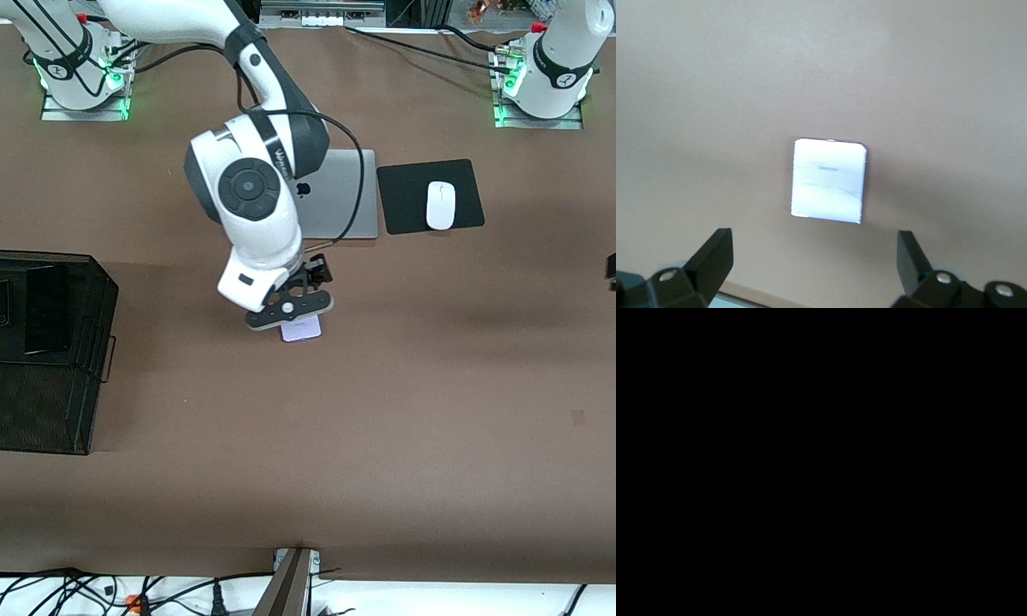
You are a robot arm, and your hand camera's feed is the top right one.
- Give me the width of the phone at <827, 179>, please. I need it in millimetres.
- 74 millimetres.
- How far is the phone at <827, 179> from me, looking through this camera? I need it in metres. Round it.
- 0.29 metres.
